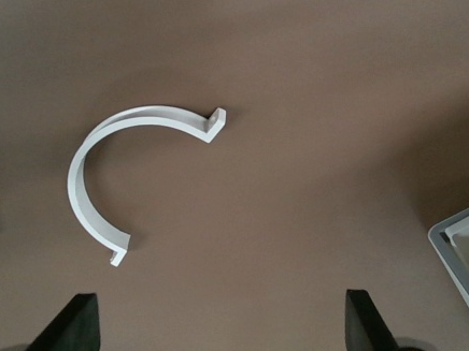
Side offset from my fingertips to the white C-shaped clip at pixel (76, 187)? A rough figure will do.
Left: 0.15 meters

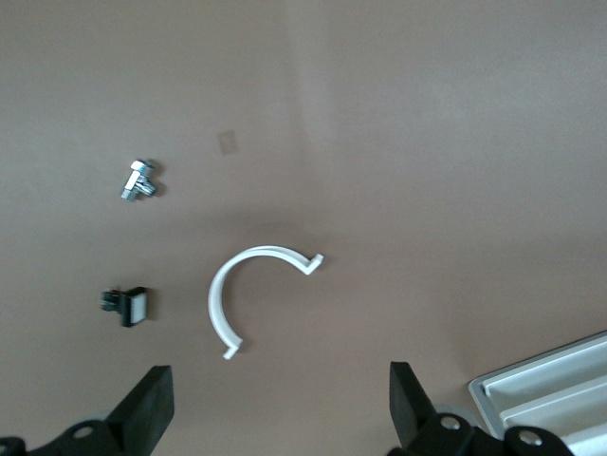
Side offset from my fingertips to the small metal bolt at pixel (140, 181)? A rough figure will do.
Left: 0.21 meters

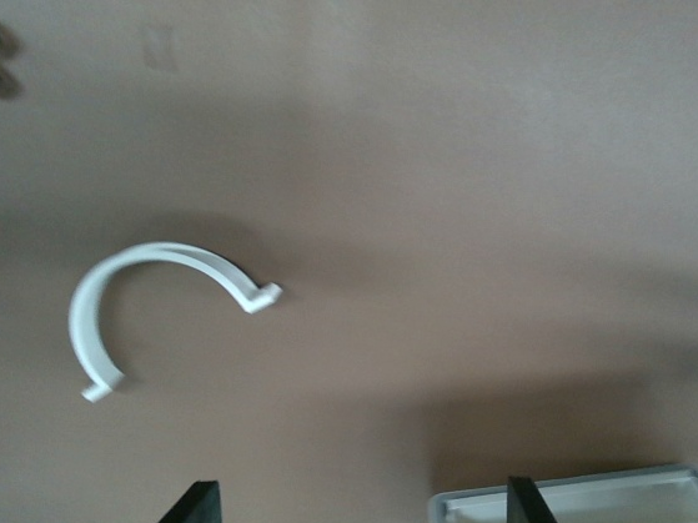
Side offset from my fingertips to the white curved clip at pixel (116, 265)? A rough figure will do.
Left: 0.21 meters

